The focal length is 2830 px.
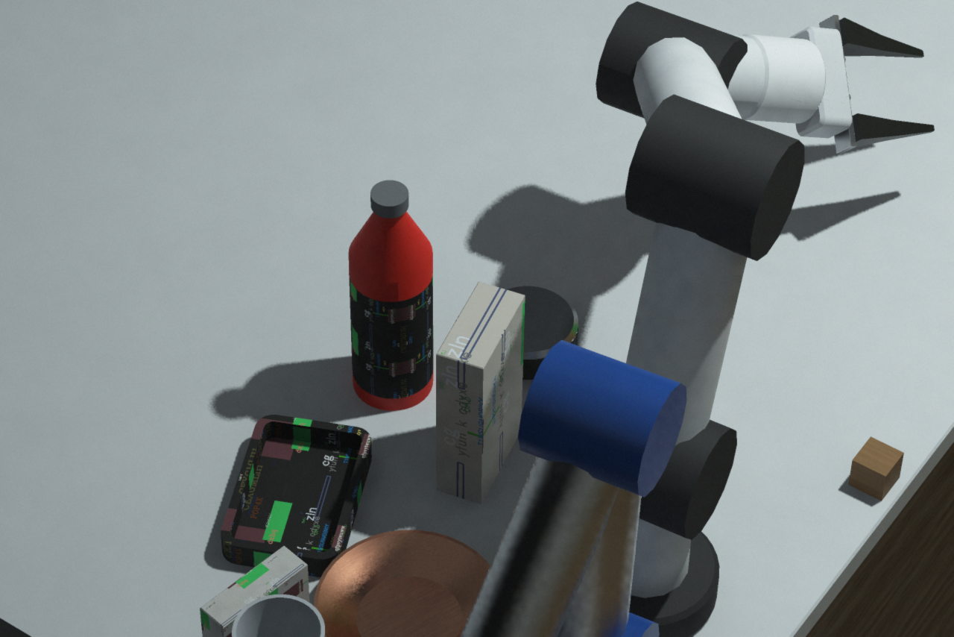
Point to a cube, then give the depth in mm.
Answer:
(876, 468), 2276 mm

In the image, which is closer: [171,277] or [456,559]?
[456,559]

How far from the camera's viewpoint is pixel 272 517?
2.271 m

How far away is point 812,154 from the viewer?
2.578 m

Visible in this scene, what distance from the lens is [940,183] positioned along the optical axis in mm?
2553

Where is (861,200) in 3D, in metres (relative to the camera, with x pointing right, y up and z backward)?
(0.344, 0.106, -2.536)

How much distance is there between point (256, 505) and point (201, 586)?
0.090 m

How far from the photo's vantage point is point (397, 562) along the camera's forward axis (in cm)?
223.2

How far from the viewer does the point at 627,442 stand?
72.07 inches

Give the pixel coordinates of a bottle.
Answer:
[391,304]

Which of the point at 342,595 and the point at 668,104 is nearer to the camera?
the point at 668,104

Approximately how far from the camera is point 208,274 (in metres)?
2.465

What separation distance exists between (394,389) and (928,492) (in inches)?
49.99

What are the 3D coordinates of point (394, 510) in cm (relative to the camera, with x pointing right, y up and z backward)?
(-6.6, -15.4, -228.1)

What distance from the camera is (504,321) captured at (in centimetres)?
220.4

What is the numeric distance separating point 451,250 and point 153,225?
0.265m

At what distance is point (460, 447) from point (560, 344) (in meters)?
0.386

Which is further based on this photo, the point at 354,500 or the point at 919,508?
the point at 919,508

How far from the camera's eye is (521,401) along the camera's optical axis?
2.313 m
